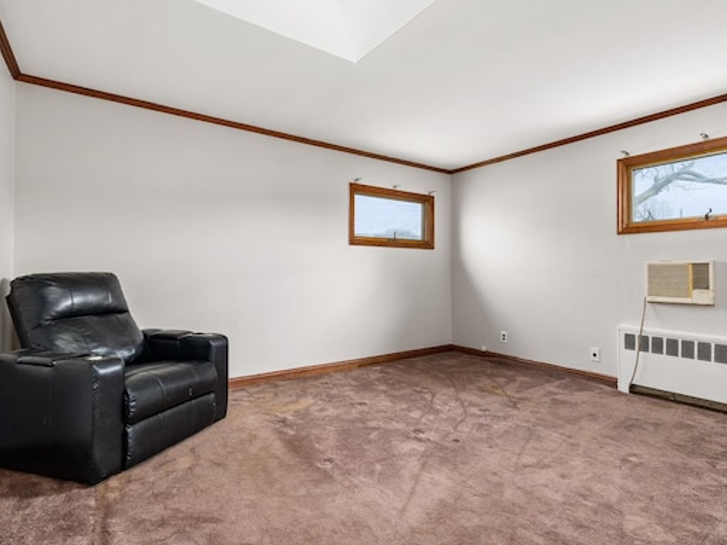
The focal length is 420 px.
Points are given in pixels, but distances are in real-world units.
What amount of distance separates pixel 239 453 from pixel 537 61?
3.02 meters

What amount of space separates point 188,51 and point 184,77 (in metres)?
0.38

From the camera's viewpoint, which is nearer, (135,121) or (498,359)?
(135,121)

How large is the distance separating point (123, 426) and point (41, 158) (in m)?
2.08

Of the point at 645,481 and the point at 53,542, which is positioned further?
the point at 645,481

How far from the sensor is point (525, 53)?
100 inches

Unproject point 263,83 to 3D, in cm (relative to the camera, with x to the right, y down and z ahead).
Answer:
(-71, -136, 306)

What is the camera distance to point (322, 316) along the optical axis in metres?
4.35

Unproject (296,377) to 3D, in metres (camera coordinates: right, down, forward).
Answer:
(-0.64, 1.03, 4.12)

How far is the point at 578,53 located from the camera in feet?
8.29

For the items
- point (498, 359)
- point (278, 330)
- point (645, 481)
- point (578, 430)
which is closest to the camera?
point (645, 481)

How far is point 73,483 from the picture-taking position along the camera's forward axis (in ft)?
7.00

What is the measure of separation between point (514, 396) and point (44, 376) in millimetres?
3183

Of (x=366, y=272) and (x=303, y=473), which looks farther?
(x=366, y=272)

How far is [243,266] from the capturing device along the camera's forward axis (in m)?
3.90

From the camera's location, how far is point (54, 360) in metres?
2.15

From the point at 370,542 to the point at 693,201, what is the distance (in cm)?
357

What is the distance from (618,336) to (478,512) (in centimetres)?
262

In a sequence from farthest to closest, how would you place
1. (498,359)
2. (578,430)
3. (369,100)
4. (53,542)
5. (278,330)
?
1. (498,359)
2. (278,330)
3. (369,100)
4. (578,430)
5. (53,542)

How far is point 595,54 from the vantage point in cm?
254

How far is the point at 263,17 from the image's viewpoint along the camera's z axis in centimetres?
237

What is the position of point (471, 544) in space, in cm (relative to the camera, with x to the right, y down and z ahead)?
(42, 105, 157)

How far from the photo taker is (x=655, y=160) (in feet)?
11.4
